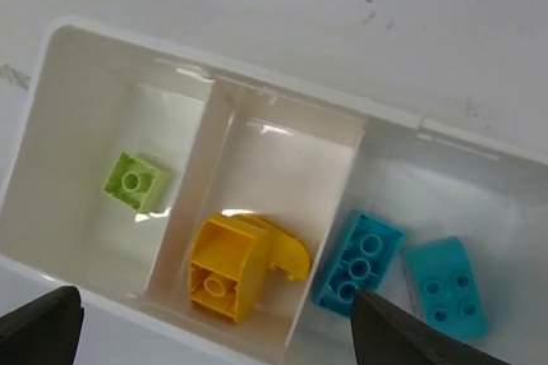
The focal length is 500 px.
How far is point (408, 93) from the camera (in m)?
0.321
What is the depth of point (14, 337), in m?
0.106
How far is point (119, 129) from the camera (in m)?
0.359
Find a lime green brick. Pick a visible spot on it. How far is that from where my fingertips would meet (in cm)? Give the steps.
Where the fingertips would meet: at (213, 300), depth ≈ 14.9 cm
Lime green brick: at (136, 183), depth ≈ 34.2 cm
Ahead = object depth − fingertip depth = 34.2 − 14.9 = 19.3 cm
Right of the fingertips ≈ -6.1 cm
Down from the fingertips ≈ -5.5 cm
Straight-line distance = √(ahead² + right² + down²) = √(19.3² + (-6.1)² + (-5.5)²) = 21.0 cm
